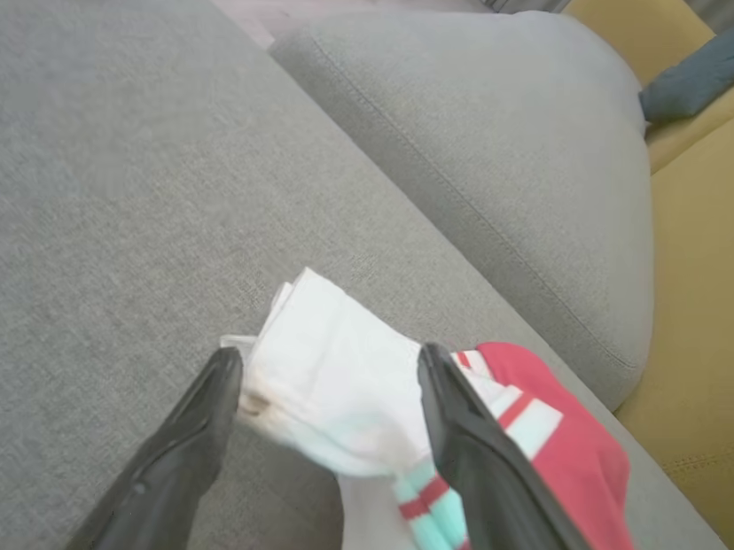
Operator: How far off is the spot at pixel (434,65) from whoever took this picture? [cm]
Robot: Around 53.1 cm
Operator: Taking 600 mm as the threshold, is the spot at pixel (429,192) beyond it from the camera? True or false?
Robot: False
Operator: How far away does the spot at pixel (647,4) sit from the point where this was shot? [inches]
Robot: Around 86.8 in
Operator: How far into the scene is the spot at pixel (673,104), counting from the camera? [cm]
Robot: Around 144.7 cm
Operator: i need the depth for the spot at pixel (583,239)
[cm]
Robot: Around 50.9 cm
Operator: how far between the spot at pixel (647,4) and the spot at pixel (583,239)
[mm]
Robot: Around 2317 mm
